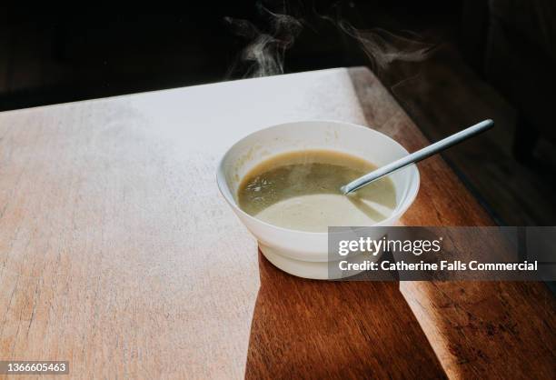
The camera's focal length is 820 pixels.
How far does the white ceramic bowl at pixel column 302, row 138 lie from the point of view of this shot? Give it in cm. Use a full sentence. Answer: The white ceramic bowl at pixel column 302, row 138 sits 69.0 cm from the camera.
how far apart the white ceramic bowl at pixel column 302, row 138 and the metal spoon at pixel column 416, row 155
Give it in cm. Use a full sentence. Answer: The distance separating the white ceramic bowl at pixel column 302, row 138 and the metal spoon at pixel column 416, row 155 is roughly 11.5 cm.
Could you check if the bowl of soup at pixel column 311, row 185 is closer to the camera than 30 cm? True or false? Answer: false
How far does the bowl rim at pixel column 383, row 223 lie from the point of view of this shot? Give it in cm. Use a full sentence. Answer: The bowl rim at pixel column 383, row 223 lies at roughly 57.1 cm from the camera.
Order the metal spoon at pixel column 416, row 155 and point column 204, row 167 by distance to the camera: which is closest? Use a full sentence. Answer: In this photo, of the metal spoon at pixel column 416, row 155 and point column 204, row 167, the one closer to the camera is the metal spoon at pixel column 416, row 155.
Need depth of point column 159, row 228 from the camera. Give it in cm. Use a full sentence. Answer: From the lens, point column 159, row 228 is about 67.3 cm away.
